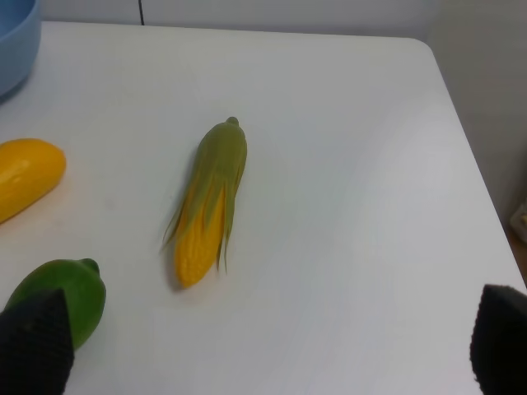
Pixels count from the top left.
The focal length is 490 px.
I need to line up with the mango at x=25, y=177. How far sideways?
left 20.8 cm
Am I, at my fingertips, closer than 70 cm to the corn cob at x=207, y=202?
yes
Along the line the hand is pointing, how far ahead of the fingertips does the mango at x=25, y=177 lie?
about 31.1 cm
